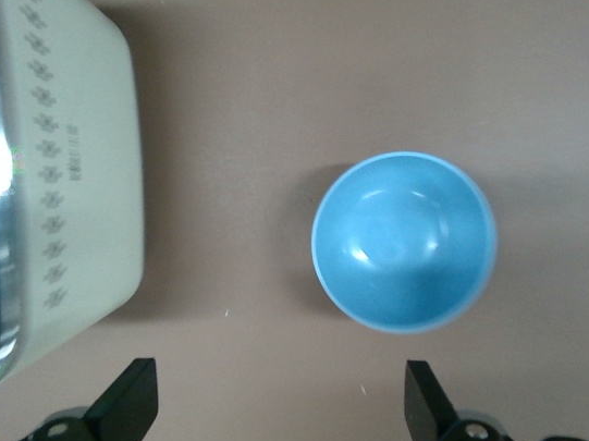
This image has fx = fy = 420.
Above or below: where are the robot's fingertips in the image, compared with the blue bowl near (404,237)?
Below

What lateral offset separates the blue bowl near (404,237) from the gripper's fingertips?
Right by 0.091 m

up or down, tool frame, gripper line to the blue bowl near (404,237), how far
Up by 0.035 m

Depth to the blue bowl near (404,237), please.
0.352 m

